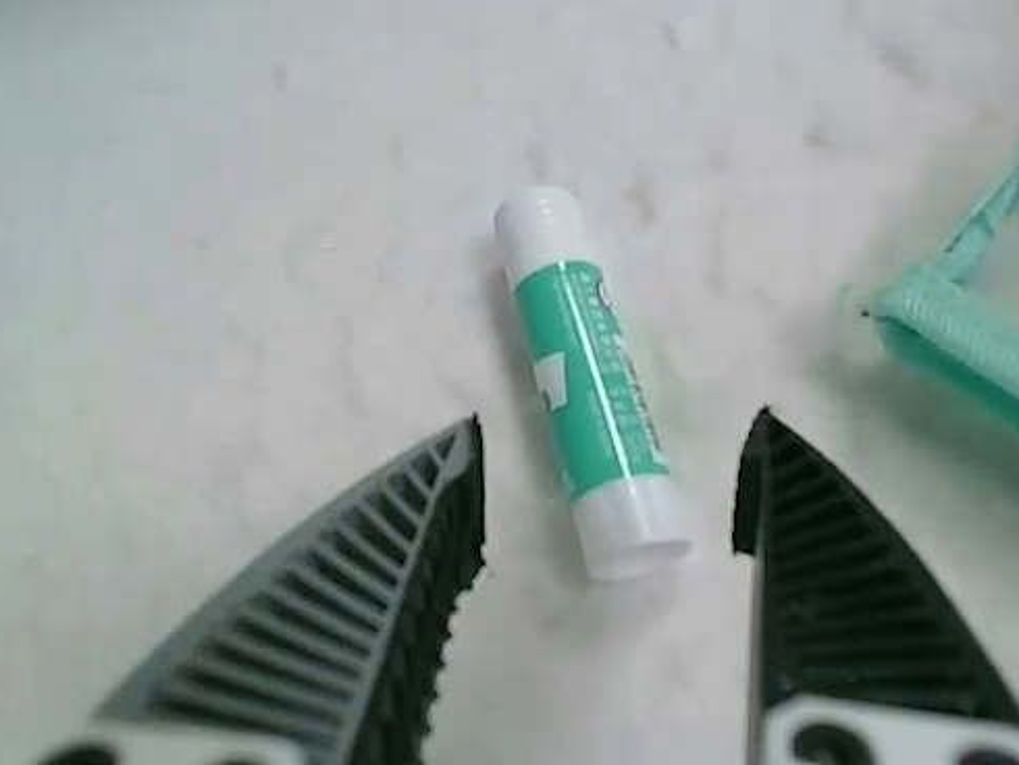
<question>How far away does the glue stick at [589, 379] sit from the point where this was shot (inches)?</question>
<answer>About 7.5 inches.</answer>
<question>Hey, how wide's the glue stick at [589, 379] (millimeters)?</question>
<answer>About 21 millimeters.</answer>
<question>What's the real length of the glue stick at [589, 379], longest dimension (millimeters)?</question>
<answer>About 89 millimeters.</answer>
